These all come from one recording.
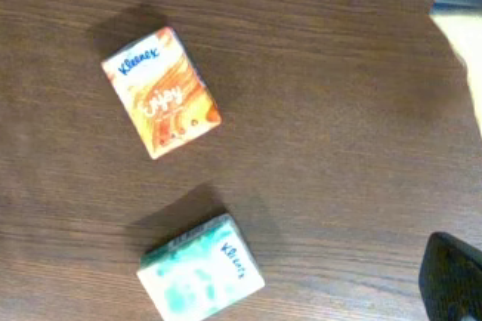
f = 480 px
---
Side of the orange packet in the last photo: left.
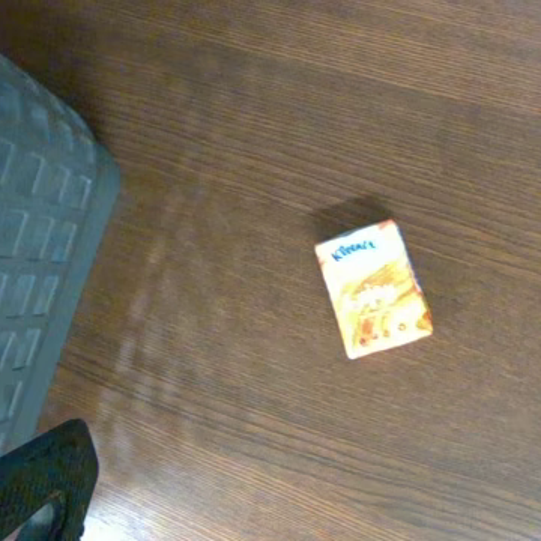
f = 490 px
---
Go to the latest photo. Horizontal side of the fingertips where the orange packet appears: right
